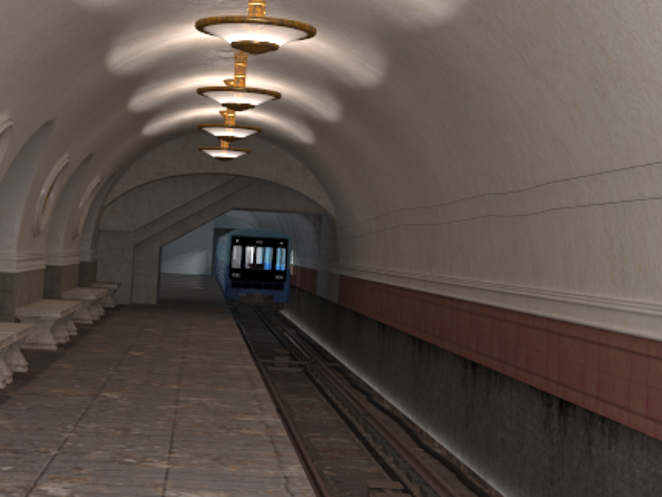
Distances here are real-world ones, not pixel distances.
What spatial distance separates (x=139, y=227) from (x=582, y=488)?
67.3 ft

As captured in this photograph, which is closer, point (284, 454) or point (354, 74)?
point (284, 454)

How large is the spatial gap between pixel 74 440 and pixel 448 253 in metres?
8.61

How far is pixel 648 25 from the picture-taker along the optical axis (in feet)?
27.2

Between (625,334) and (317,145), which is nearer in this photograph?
(625,334)

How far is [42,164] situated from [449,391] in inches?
238

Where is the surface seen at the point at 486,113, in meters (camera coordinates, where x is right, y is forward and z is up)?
(1.49, 13.16, 1.30)

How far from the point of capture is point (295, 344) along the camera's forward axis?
114 ft

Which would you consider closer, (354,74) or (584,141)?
(584,141)

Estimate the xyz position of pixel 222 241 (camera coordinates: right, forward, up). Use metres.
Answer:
(-4.25, 53.61, 0.28)

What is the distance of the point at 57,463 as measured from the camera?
29.1ft

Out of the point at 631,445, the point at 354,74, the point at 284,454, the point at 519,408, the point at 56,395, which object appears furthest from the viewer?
the point at 354,74

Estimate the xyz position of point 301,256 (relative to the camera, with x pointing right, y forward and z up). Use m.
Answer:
(-0.93, 43.15, -0.26)

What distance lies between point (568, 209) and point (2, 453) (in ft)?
17.2

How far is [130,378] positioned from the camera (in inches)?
574

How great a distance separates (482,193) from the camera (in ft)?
49.3

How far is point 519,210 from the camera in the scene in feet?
44.4

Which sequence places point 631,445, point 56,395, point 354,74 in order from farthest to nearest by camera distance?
point 354,74 → point 56,395 → point 631,445

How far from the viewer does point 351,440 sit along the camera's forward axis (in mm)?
19299

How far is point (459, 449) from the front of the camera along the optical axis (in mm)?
17126

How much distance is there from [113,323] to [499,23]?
14.7 m

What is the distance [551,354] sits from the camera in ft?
41.2

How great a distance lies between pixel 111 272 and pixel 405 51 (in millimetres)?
18927
